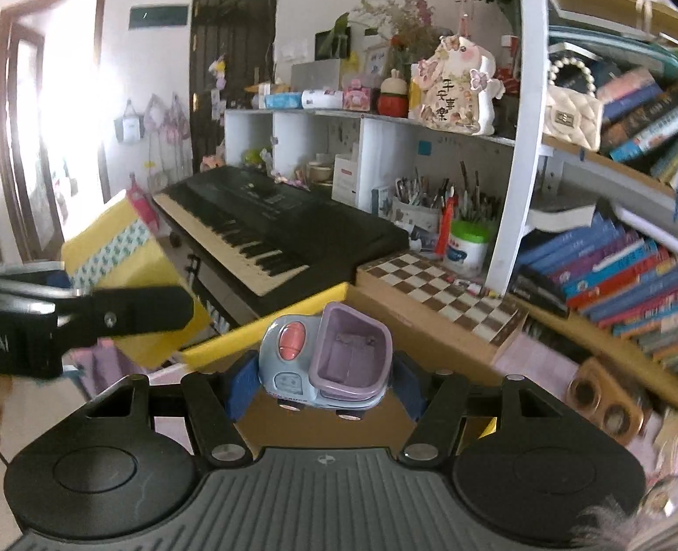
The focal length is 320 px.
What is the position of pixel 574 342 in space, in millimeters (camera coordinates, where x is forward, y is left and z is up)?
(465, -420, -117)

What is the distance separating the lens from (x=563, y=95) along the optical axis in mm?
356

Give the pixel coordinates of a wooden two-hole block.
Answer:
(600, 400)

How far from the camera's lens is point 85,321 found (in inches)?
3.32

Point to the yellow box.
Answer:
(257, 332)

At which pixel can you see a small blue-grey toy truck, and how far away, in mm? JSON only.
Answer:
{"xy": [293, 361], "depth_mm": 114}

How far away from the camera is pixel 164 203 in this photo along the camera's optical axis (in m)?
0.989

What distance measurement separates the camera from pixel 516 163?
1.447ft

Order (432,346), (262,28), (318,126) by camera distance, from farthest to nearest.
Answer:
(262,28) > (318,126) > (432,346)

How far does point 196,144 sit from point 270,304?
6.877ft

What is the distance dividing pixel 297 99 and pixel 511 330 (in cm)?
88.3

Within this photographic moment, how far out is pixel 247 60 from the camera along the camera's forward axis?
54.10 inches

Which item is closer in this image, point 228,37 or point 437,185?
point 437,185

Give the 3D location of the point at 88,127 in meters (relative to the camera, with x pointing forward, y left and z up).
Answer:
(1.610, 1.719, 1.042)

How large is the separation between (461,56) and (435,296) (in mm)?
409

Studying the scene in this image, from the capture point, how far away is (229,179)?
1.061 meters

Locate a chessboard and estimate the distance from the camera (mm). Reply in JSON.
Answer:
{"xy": [442, 282], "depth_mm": 554}

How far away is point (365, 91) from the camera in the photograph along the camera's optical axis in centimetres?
70.0

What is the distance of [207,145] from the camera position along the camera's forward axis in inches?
77.79

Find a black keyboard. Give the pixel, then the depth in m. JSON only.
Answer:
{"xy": [266, 233], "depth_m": 0.732}

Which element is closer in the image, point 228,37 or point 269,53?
point 269,53

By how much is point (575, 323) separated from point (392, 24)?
745 mm

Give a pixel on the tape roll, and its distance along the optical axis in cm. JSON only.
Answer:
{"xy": [113, 255], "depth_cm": 11.4}
